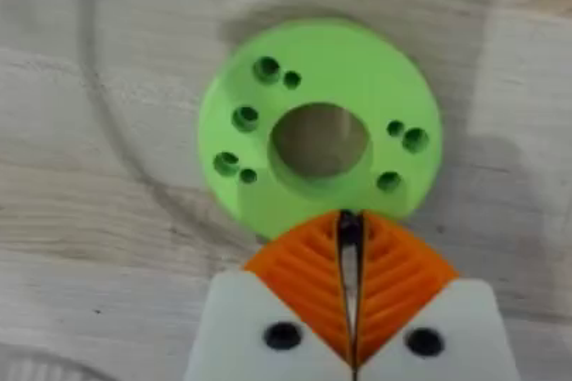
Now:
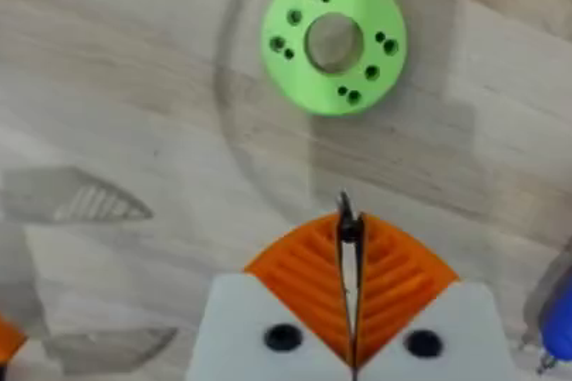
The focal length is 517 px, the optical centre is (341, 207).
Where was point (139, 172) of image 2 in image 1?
[82, 336]
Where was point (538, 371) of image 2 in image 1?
out of view
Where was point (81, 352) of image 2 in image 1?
out of view
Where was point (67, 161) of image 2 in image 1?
out of view
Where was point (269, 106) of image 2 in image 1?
[242, 227]
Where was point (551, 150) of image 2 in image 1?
out of view
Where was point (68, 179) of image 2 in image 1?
out of view
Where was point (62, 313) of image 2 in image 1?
out of view
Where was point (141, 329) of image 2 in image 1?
out of view
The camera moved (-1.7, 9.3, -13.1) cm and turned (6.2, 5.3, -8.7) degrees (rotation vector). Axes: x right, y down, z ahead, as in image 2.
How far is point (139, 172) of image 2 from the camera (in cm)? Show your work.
Match in image 1: (82, 336)
Lens distortion: small
With the camera's turn undone = (82, 336) rotated by (-6.2, -5.3, 8.7) degrees = (-13, 357)
Parallax in y = 357 − 172 = 185 px
Pixels from centre = 357 − 207 = 150 px
Depth = (focal length × move down − pixels from centre × move ahead) / parallax = (517 × 9.3 − 150 × (-13.1)) / 185 = (4808.1 − (-1965)) / 185 = 6773.1 / 185 = 36.6 cm
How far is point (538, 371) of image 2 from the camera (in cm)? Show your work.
Match in image 1: out of view, so can't triangulate
Depth by eye ≈ 44.4 cm
